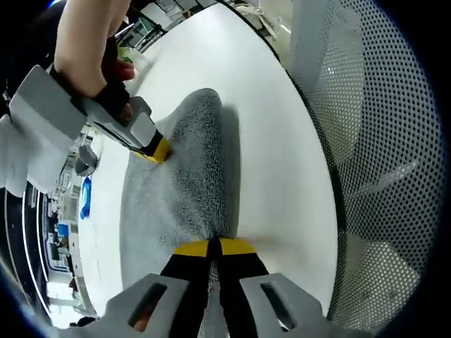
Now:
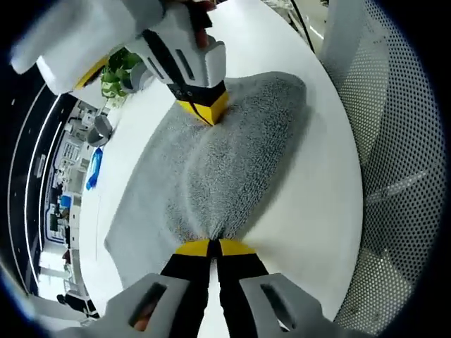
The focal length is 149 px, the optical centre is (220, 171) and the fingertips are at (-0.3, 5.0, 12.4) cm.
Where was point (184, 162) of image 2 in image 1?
[155, 197]
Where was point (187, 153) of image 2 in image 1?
[154, 190]
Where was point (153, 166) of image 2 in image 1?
[133, 212]
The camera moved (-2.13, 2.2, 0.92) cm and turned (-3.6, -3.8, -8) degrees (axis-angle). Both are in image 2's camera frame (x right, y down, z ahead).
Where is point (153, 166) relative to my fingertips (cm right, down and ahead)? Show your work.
Match in image 1: (133, 212)
Lens distortion: too large to triangulate
Depth ≈ 19.1 cm
Right of the camera ≈ -9.2 cm
Down from the camera ≈ -0.6 cm
From the fingertips = (right, down, depth) - fingertips = (-9.2, -0.6, 19.1) - (-0.3, 5.0, 12.4) = (-8.9, -5.6, 6.7) cm
Between the fingers? no
